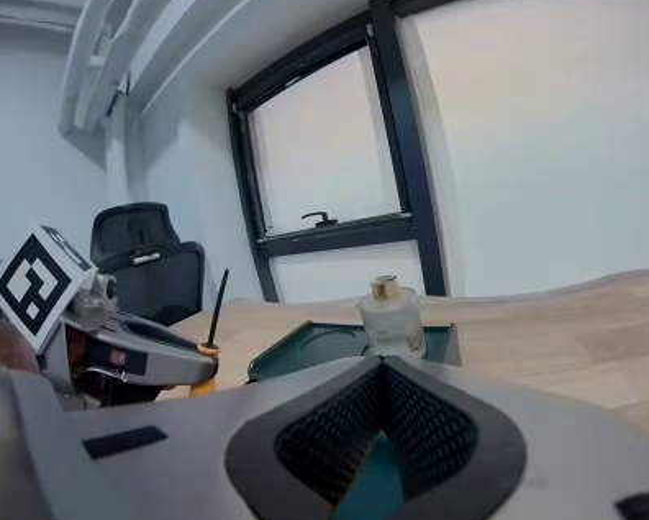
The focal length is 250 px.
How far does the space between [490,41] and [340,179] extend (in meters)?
0.77

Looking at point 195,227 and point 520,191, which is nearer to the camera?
point 520,191

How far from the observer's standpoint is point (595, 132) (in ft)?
1.35

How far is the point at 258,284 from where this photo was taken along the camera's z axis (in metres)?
1.31

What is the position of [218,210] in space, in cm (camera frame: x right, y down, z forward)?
(-50.3, -22.1, 116.3)

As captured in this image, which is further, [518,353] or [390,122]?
[390,122]

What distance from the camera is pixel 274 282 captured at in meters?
1.34

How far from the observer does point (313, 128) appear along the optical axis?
0.98m

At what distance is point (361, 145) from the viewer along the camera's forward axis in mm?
885

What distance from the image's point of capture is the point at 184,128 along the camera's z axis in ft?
3.40

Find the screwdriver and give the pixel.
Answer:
(213, 322)

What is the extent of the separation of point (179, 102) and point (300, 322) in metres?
1.19

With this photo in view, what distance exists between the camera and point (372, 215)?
94.2 centimetres

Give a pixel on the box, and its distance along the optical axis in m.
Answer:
(335, 346), 0.341 m

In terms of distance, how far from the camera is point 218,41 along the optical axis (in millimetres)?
826

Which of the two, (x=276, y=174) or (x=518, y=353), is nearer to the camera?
(x=518, y=353)

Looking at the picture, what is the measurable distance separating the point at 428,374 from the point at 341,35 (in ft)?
3.71

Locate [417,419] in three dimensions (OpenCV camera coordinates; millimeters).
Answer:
(31, 60, 81)

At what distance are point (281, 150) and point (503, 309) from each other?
3.579 ft
